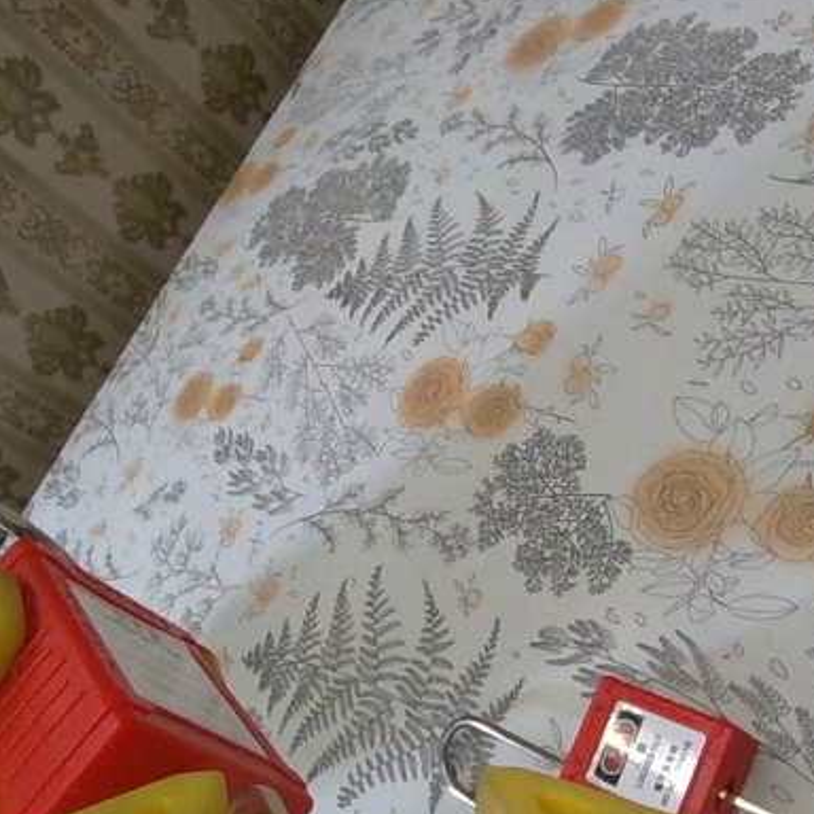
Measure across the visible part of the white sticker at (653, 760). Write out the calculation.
True span ≈ 2.8 cm
Edge pixels: (601, 740), (692, 776)
Apparent span = √((692 - 601)² + (776 - 740)²) = 98 px
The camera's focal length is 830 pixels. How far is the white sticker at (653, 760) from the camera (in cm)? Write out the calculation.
Depth = focal length × true span / apparent span = 830 × 2.8 / 98 = 23.7 cm
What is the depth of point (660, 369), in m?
0.33
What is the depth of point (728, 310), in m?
0.32
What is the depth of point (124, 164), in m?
0.72
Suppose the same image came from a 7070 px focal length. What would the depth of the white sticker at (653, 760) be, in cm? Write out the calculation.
Depth = focal length × true span / apparent span = 7070 × 2.8 / 98 = 202.0 cm
